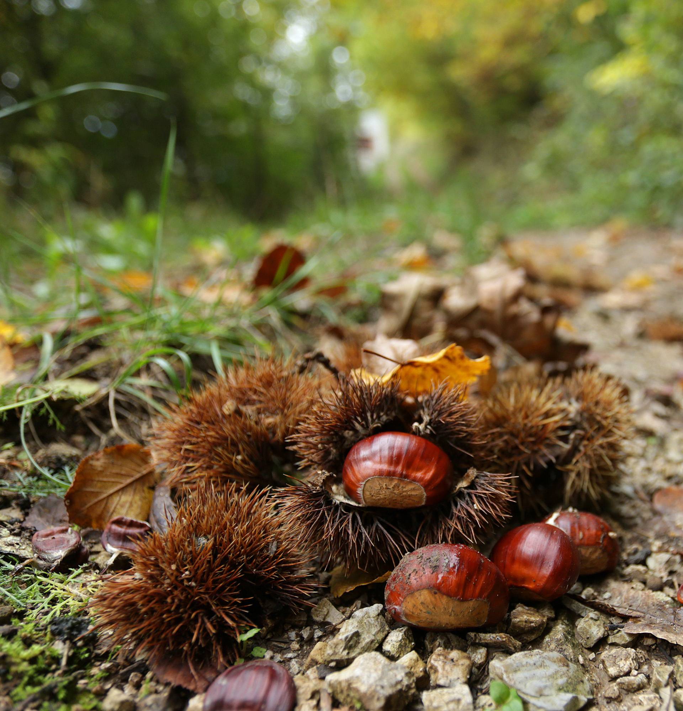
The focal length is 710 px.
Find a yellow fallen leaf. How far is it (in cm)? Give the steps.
Location: (432, 370)
Opposite edges: (351, 375), (489, 363)
Size in the image = sqrt((489 - 351)^2 + (375 - 363)^2) = 139 px
Real size ≈ 4.2 cm
Distance = focal length * real size / size in the image = 710 * 4.2 / 139 = 21.5 cm
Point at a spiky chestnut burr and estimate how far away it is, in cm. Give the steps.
Location: (386, 523)
Opposite edges: (279, 491), (512, 480)
Size in the image = sqrt((512 - 279)^2 + (491 - 480)^2) = 233 px
Real size ≈ 6.3 cm
Distance = focal length * real size / size in the image = 710 * 6.3 / 233 = 19.2 cm
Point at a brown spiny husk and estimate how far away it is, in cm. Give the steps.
Location: (396, 526)
Opposite edges: (300, 528), (509, 511)
Size in the image = sqrt((509 - 300)^2 + (528 - 511)^2) = 210 px
Real size ≈ 5.6 cm
Distance = focal length * real size / size in the image = 710 * 5.6 / 210 = 18.9 cm
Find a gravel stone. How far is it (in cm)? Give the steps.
Location: (357, 635)
Opposite edges: (323, 662), (383, 614)
Size in the image = sqrt((383 - 323)^2 + (662 - 614)^2) = 77 px
Real size ≈ 2.0 cm
Distance = focal length * real size / size in the image = 710 * 2.0 / 77 = 18.4 cm
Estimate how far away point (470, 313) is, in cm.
29.1
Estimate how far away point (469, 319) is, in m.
0.291
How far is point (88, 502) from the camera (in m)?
0.213
